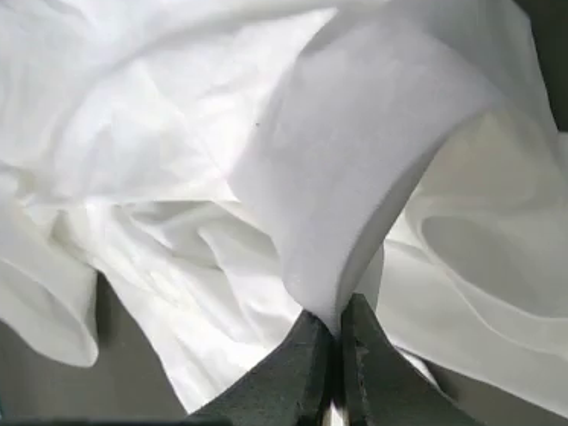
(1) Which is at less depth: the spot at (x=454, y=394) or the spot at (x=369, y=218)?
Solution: The spot at (x=369, y=218)
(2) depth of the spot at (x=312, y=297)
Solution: 132mm
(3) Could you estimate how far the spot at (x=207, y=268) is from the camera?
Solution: 333mm
